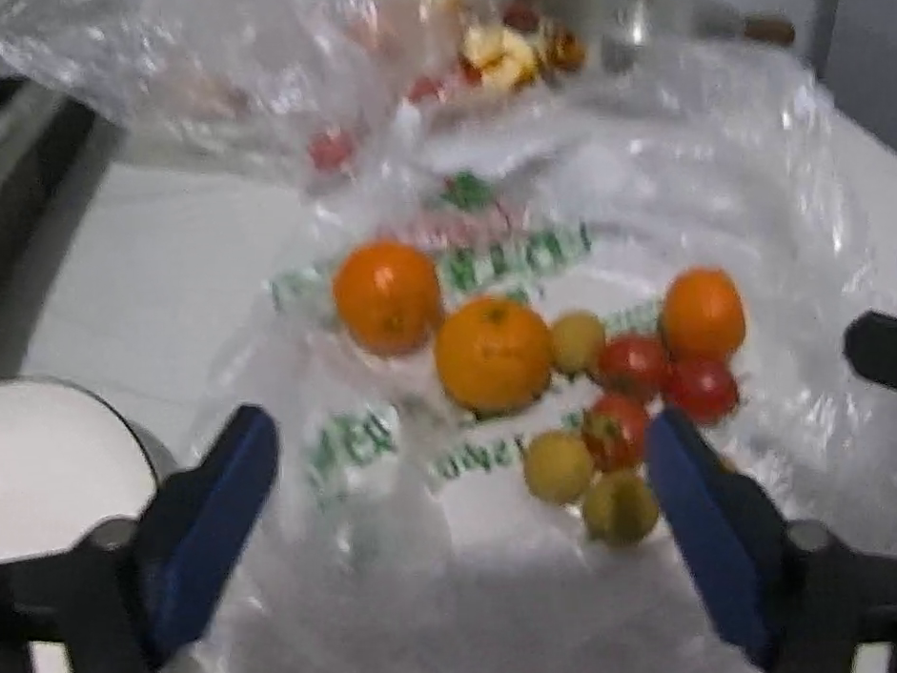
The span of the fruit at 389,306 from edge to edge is 4.3 centimeters.
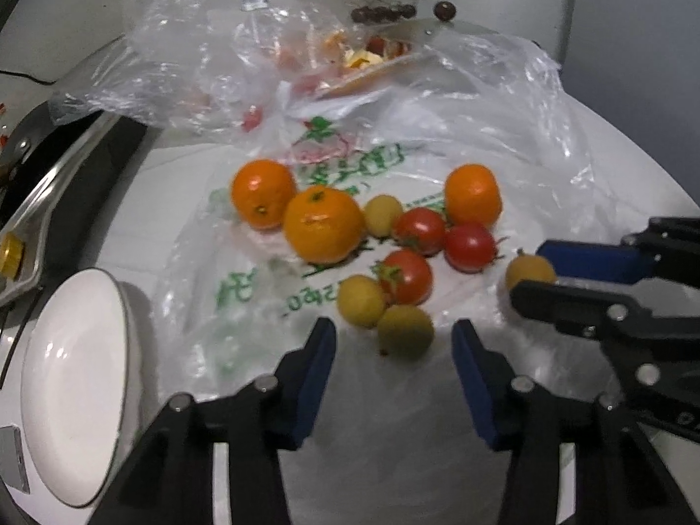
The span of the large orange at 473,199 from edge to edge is 3.2 centimeters.
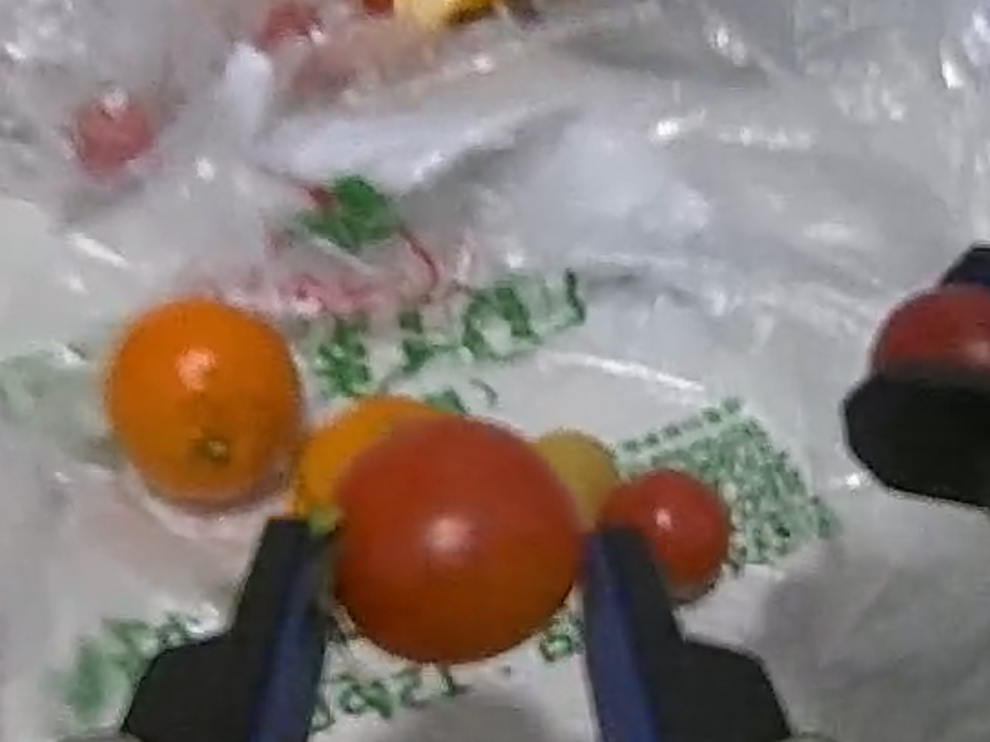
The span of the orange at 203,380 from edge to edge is 4.4 centimeters.
